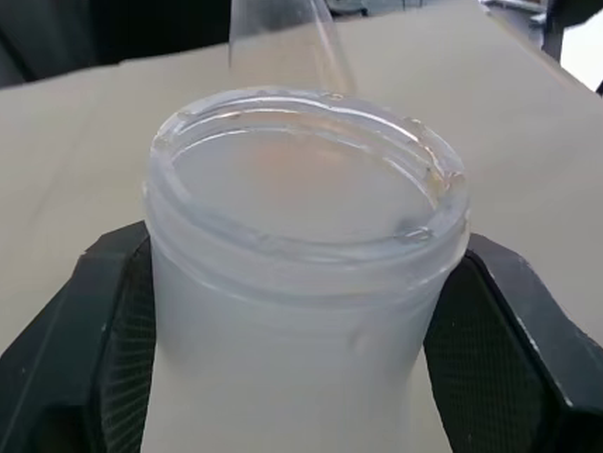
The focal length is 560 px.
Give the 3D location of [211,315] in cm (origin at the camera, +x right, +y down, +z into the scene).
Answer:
(-1.3, 1.3, 7.8)

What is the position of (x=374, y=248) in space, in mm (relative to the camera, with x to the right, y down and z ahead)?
(9, 3, 73)

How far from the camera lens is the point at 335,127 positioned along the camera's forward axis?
0.10 metres

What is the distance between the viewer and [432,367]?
89mm

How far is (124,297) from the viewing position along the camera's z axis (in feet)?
0.22

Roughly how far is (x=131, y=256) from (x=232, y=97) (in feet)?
0.14

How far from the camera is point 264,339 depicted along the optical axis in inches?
3.08

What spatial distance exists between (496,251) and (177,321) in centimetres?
4.7

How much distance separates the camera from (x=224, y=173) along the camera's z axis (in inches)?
3.52

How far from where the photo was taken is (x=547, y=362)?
2.52 inches

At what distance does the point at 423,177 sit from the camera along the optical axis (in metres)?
0.09

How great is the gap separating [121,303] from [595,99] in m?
0.41

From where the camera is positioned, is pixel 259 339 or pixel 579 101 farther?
pixel 579 101

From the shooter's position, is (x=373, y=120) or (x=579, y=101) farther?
(x=579, y=101)

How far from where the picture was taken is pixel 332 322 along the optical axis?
0.248ft

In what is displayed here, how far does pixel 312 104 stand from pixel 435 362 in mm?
50

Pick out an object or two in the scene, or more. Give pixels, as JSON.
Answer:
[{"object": "bottle", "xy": [304, 232]}]
